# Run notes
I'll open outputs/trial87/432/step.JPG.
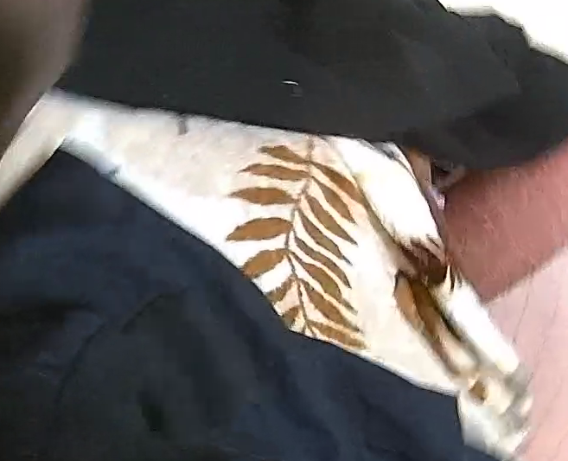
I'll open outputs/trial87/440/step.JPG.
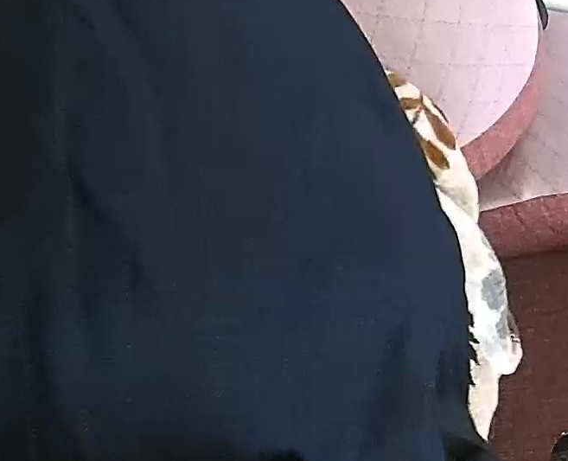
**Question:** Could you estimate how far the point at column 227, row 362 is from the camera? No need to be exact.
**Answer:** 110 mm.

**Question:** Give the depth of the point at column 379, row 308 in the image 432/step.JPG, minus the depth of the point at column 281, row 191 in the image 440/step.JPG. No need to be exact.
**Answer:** 179 mm.

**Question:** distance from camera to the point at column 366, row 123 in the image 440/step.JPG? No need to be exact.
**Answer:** 156 mm.

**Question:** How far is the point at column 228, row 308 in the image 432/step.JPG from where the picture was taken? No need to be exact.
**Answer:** 193 mm.

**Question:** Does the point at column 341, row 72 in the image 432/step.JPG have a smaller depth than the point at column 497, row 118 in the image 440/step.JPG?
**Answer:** Yes.

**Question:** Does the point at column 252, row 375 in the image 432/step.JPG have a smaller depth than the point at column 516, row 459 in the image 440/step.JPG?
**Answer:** Yes.

